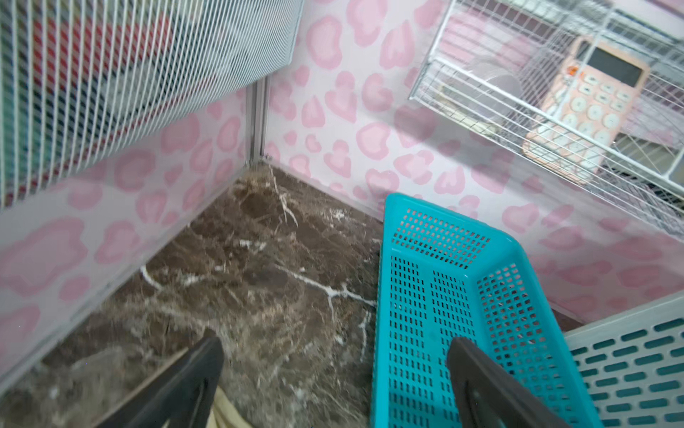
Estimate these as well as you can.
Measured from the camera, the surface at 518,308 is 14.5 in away.
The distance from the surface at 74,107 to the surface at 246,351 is 11.0 in.
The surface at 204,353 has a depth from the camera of 3.2 in.
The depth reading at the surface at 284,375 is 11.7 in.
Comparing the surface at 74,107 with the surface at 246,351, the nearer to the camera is the surface at 74,107.
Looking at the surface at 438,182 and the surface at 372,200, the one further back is the surface at 372,200.
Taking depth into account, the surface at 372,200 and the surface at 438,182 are 5.5 in apart.
